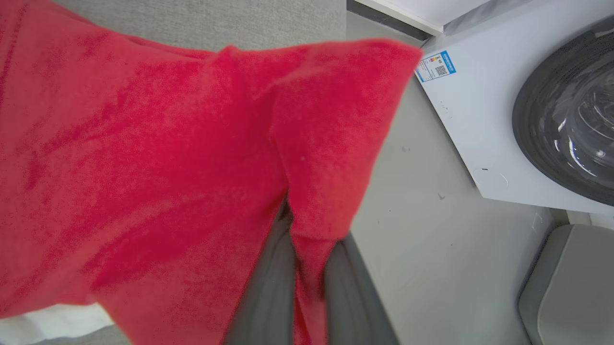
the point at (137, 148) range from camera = 12.3 cm
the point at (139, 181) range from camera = 12.3 cm
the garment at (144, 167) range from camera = 12.3 cm
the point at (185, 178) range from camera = 12.8 cm
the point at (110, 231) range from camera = 11.9 cm
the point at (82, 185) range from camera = 11.6 cm
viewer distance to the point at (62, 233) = 11.3 cm
